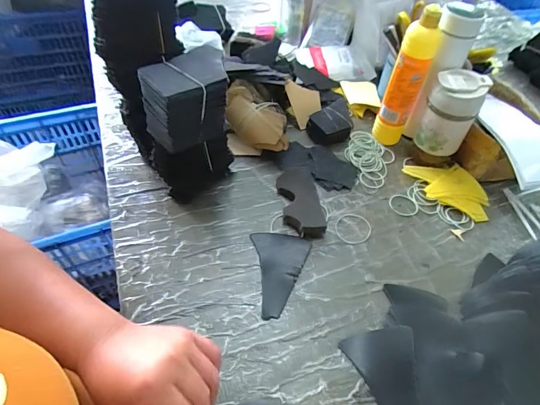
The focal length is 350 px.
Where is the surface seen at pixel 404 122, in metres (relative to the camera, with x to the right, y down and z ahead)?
(0.240, -0.141, 0.608)

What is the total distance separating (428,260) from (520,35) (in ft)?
2.855

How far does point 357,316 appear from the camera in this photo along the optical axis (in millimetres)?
432

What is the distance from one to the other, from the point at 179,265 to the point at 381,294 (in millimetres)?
266

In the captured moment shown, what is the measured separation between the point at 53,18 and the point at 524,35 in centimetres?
143.2

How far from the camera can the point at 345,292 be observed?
17.93 inches

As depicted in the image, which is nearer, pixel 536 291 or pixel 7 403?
pixel 7 403

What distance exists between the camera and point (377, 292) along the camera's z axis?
0.454 m

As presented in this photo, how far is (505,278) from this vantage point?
1.450 feet

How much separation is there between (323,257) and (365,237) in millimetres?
75

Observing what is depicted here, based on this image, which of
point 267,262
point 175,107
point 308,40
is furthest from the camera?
point 308,40

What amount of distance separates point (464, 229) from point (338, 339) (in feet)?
0.911

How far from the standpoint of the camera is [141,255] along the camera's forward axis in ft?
1.549

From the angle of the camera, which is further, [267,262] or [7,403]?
[267,262]

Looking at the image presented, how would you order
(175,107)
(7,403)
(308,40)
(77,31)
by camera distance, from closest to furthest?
(7,403), (175,107), (308,40), (77,31)

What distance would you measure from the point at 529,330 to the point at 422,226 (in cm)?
18.9

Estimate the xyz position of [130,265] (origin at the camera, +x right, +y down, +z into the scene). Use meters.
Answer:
(-0.174, 0.079, 0.460)

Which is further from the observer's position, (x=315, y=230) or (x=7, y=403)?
(x=315, y=230)

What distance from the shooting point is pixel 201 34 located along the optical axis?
2.318ft

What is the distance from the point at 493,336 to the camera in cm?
41.4

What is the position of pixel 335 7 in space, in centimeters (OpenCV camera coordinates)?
(15.2, -45.0, 80.3)

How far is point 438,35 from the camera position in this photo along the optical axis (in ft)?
1.617

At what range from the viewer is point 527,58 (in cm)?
80.9
